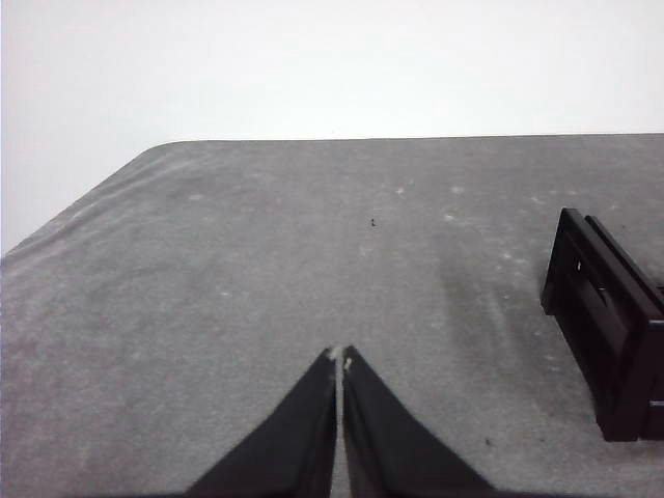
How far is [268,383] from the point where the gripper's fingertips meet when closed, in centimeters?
18.4

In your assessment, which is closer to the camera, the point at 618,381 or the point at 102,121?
the point at 618,381

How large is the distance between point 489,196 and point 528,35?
0.899 ft

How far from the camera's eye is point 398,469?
0.072 m

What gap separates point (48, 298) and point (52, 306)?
16 millimetres

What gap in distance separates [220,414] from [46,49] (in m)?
0.669

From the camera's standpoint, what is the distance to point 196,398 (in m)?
0.285

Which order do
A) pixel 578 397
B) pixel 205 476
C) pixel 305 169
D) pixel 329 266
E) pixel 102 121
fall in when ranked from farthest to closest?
1. pixel 102 121
2. pixel 305 169
3. pixel 329 266
4. pixel 578 397
5. pixel 205 476

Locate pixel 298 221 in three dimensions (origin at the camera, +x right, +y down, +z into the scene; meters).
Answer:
(-0.043, -0.029, 0.486)

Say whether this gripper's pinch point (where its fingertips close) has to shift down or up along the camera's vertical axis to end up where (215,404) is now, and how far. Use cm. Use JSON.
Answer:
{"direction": "down", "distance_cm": 6.2}

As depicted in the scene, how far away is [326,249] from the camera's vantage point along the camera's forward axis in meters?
0.432

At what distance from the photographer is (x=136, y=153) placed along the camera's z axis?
0.748 meters

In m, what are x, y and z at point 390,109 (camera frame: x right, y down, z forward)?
(0.074, -0.205, 0.691)

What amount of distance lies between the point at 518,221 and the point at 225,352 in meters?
0.308

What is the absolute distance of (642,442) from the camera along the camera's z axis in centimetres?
24.6

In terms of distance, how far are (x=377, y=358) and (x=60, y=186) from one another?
0.699 m

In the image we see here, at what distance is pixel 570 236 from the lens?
301mm

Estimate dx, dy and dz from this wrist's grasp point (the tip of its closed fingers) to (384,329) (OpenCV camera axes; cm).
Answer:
(3.0, 2.7, 20.9)

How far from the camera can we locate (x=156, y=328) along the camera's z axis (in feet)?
1.131

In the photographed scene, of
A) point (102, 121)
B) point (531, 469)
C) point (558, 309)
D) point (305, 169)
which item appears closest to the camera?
point (531, 469)

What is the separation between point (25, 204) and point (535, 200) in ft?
2.617

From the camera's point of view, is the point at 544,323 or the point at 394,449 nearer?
the point at 394,449

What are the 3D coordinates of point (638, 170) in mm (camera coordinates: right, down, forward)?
(355, -94, 563)

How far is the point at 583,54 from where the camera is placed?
643 millimetres

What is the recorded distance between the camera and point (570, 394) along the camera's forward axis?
27.6 cm

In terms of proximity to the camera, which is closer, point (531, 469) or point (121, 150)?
point (531, 469)

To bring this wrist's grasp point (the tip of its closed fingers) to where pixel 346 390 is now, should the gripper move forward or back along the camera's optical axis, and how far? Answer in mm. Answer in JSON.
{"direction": "back", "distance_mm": 22}
